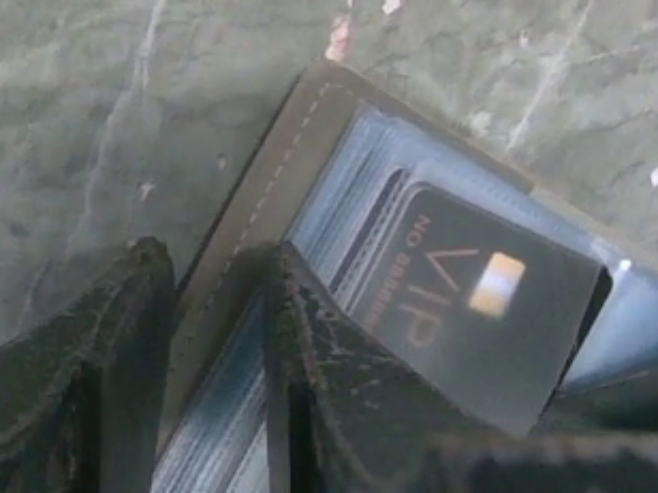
Input: What's the camera's distance to the black credit card near (x=477, y=295)? Use cm.
Output: That's 17.3 cm.
Input: What distance is there between point (x=577, y=235) and the black credit card near (x=477, y=295)? Use cm.
Output: 2.5 cm or so.
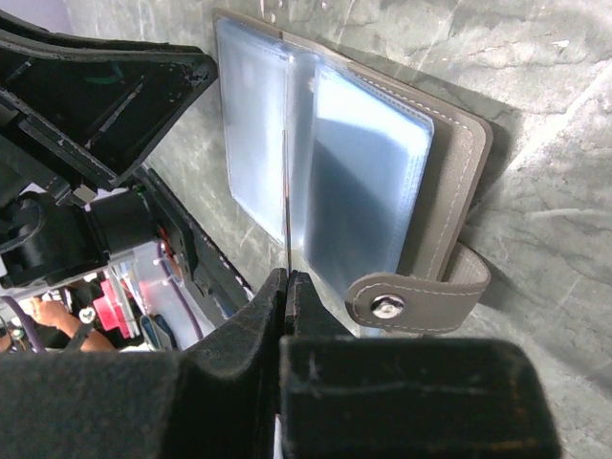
Input: What's the camera's distance to the rectangular card holder near (x=355, y=172)? Use cm.
Output: That's 14.9 cm.
Input: What distance is there between point (x=177, y=112) and the rectangular card holder near (x=355, y=172)? Use cm.
Output: 11.9 cm or so.
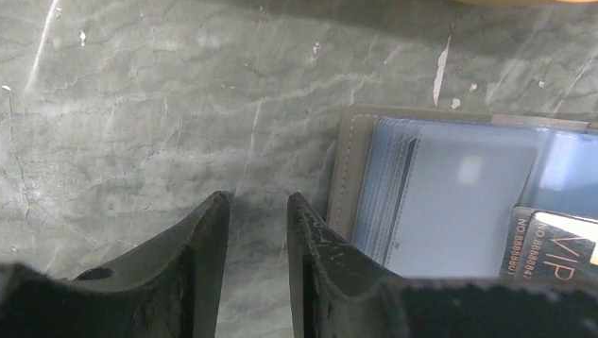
Input: What's the camera's distance to point (x=369, y=287)? Use cm.
Output: That's 7.1 cm.
Input: What distance is there between the thin black credit card near (x=581, y=244) and the worktop near (x=110, y=92)? Use cm.
Output: 17.8 cm or so.
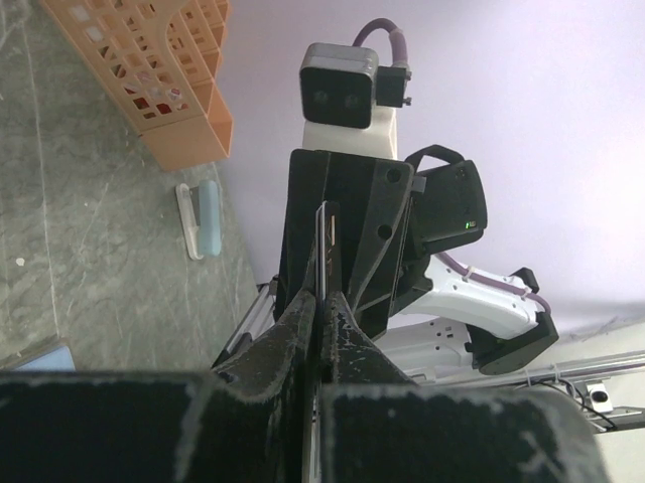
Input: What's the camera's distance to point (x=525, y=216)? Use cm.
Output: That's 81.1 cm.
Input: What distance is there between point (x=509, y=195) and point (x=361, y=156)? Use cm.
Output: 64.4 cm or so.
